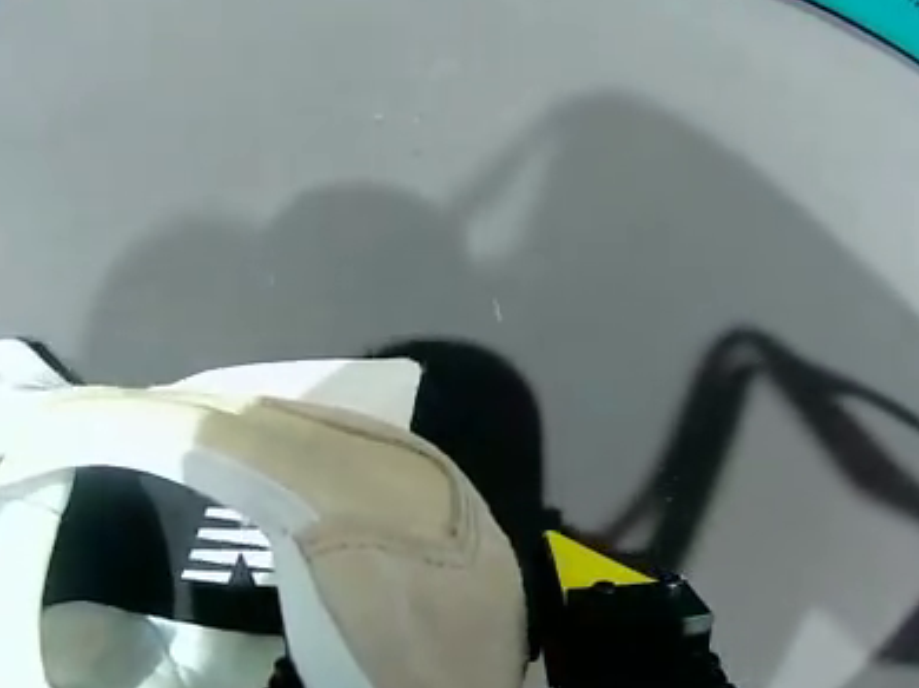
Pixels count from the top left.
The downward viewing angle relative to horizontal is 83°.
